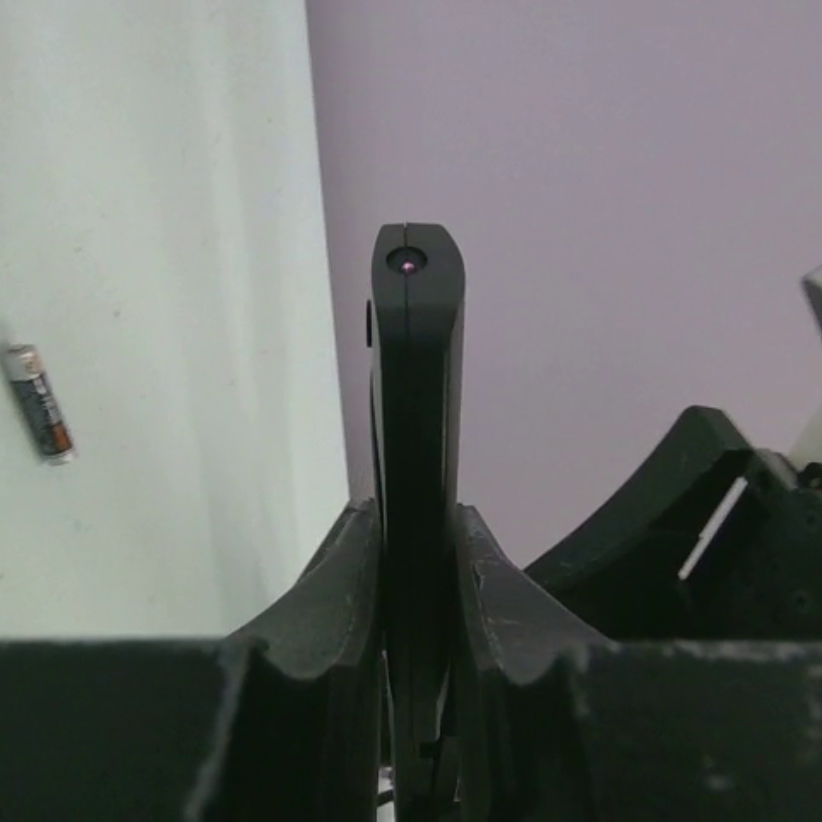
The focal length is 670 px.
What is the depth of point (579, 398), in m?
0.71
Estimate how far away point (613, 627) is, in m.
0.19
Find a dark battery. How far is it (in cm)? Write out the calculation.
Pixel: (24, 369)
Edges: (16, 346), (60, 463)
Span in pixels = √((60 − 16)² + (463 − 346)²) = 125 px
True span ≈ 4.2 cm
Distance = focal length × true span / span in pixels = 670 × 4.2 / 125 = 22.5 cm
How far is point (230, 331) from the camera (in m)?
0.40
